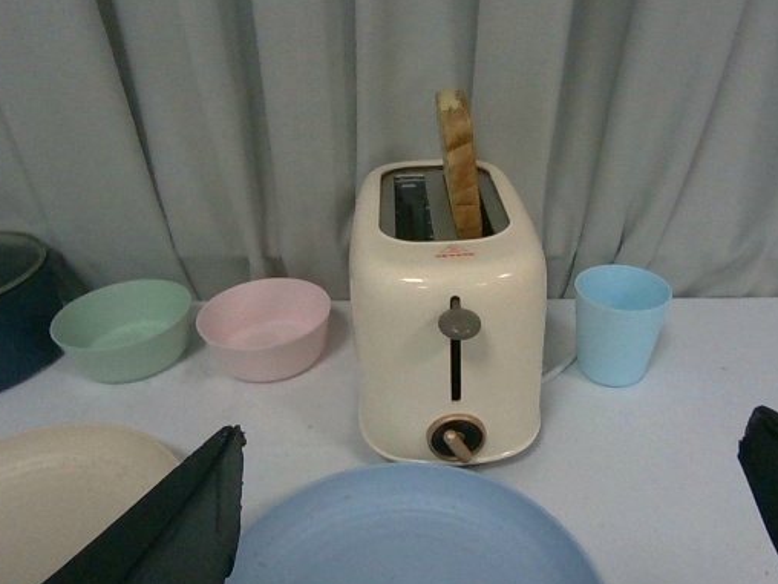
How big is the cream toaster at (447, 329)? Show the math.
Physical span: about 18.7 cm
Edge pixels: (447, 200), (447, 462)
Span in pixels = 462 - 200 = 262 px
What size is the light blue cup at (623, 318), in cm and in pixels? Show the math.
Physical span: about 10.0 cm
Edge pixels: (623, 265), (623, 385)
Span in pixels = 385 - 265 = 120 px
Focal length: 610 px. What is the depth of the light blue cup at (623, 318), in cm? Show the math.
Distance = focal length * physical span / span in pixels = 610 * 10.0 / 120 = 50.8 cm
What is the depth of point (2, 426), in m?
0.489
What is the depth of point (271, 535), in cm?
36.3
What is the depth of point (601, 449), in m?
0.449
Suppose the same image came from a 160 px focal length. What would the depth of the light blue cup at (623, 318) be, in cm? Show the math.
Distance = focal length * physical span / span in pixels = 160 * 10.0 / 120 = 13.3 cm
